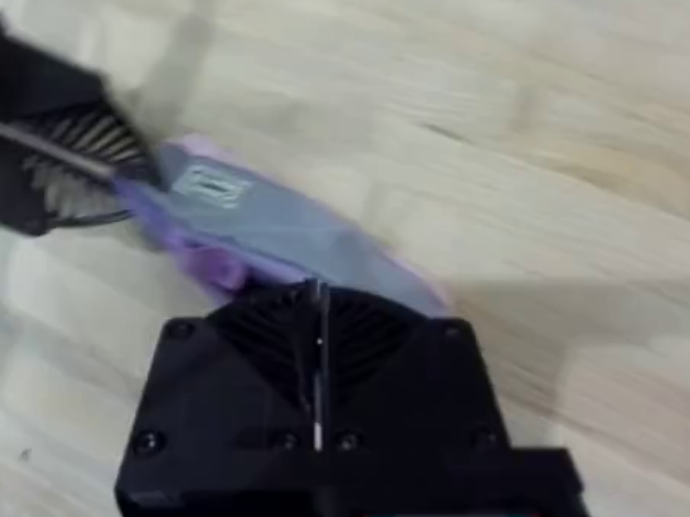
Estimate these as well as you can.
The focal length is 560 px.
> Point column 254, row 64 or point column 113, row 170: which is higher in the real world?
Point column 113, row 170.
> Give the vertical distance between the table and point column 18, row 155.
0.112 m.
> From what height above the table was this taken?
0.353 m.
